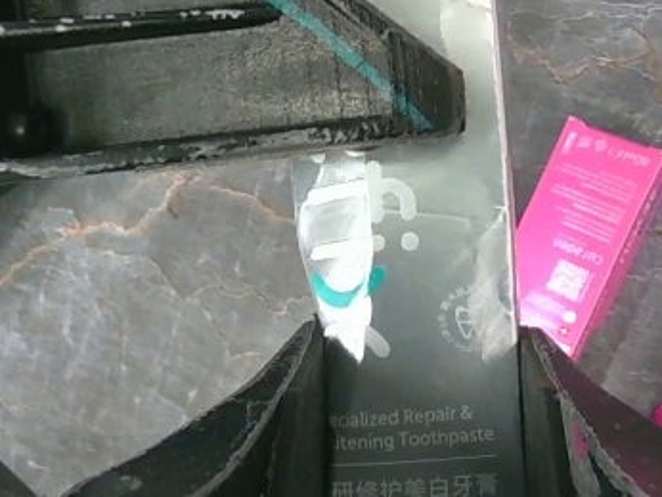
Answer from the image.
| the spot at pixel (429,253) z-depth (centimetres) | 13.7 |
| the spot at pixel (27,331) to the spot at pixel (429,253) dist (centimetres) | 33.0 |
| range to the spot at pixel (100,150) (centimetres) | 13.1 |
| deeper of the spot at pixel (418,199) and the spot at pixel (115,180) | spot at pixel (115,180) |
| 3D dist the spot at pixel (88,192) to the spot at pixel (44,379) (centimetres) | 9.8 |
